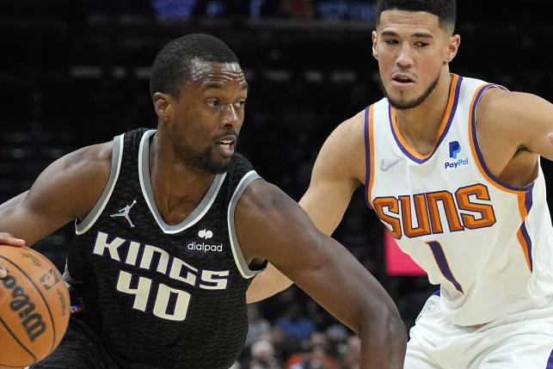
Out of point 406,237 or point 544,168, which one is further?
point 544,168

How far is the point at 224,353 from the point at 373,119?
1.18 metres

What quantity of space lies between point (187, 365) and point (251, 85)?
1769cm

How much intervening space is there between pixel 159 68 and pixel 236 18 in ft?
53.1

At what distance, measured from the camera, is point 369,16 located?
790 inches

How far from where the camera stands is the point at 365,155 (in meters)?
4.51

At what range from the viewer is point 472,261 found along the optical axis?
14.1ft

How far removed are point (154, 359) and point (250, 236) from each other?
61cm

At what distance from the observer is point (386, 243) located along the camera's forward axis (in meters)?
16.0

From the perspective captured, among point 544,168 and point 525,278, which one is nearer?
point 525,278

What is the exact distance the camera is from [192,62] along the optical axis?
3773 mm

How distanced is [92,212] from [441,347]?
1.45 meters

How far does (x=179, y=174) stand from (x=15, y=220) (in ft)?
1.90

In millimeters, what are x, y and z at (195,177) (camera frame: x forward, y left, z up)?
(3890, 281, 24)

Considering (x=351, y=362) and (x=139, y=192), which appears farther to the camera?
(x=351, y=362)

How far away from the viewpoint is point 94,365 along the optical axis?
3.86 meters

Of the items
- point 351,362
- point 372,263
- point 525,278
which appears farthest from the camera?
point 372,263

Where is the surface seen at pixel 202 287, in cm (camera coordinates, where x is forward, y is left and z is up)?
(384, 25, -36)

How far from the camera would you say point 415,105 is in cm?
433

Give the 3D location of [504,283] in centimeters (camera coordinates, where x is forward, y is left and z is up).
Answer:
(430, -88, -38)

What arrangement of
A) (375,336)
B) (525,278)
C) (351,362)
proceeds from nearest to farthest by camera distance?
1. (375,336)
2. (525,278)
3. (351,362)

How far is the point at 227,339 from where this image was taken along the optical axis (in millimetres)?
4003

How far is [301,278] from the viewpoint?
3577mm
